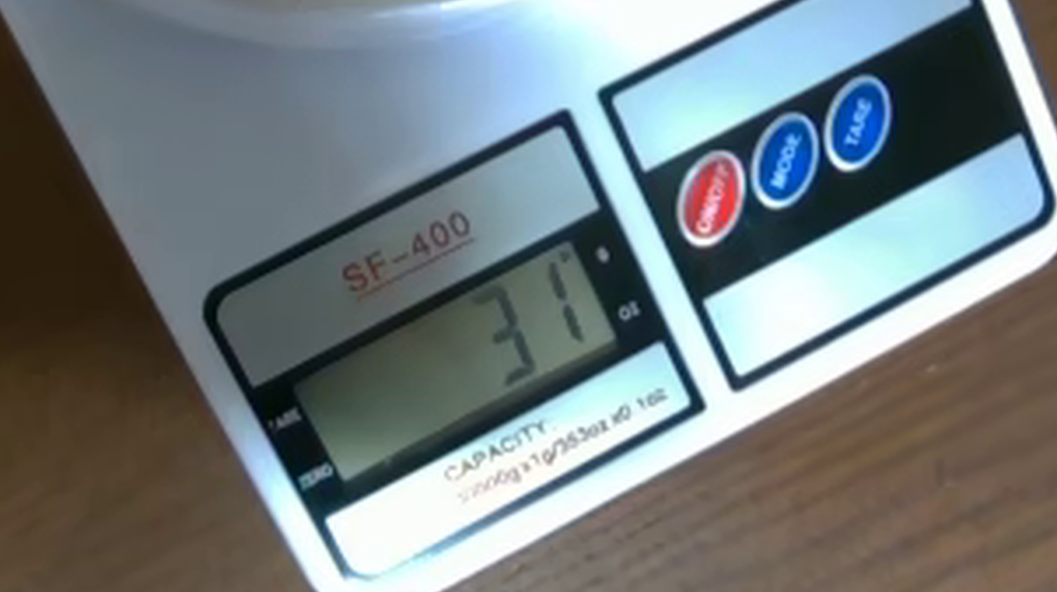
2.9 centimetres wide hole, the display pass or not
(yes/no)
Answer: yes
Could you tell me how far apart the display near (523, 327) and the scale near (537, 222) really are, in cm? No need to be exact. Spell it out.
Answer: two centimetres
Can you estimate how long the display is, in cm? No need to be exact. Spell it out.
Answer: five centimetres
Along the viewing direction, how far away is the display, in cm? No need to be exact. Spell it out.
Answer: nineteen centimetres
